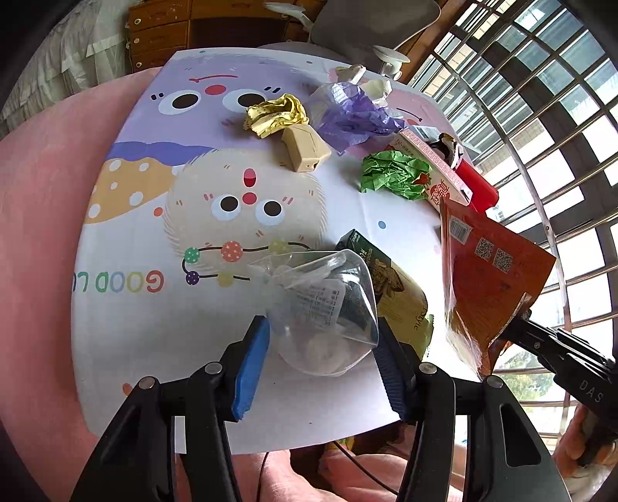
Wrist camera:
depth check: point (170, 187) vs point (506, 235), which is farther
=> point (170, 187)
depth check: point (491, 291) vs point (121, 286), which is farther
=> point (121, 286)
depth check: point (228, 72) vs point (218, 295), which is farther
=> point (228, 72)
Quick sanity check: point (328, 156) more than 120 mm out from the camera? (yes/no)
=> yes
If you stretched a string from point (506, 235) straight to point (218, 295), how long would it be in millimetres? No need to be exact.
=> 229
If you stretched a string from point (328, 156) straight to point (491, 291), how long would it be in millimetres? No need to be exact.
=> 225
